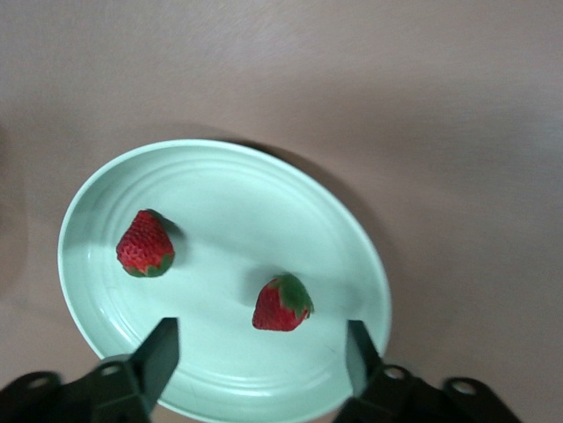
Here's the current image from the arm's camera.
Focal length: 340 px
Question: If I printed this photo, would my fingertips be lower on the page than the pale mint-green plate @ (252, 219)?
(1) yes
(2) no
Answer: 1

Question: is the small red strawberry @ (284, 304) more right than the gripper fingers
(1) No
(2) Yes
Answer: 2

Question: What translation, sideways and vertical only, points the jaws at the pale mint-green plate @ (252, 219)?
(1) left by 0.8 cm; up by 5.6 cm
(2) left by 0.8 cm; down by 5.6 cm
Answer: 1

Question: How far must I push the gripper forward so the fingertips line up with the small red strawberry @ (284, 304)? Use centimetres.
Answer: 2.7 cm.

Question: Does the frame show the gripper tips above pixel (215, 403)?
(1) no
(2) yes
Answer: 2

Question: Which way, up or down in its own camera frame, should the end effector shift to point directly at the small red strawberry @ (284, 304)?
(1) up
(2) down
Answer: 1

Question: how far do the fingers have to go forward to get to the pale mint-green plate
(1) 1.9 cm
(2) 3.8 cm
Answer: 2

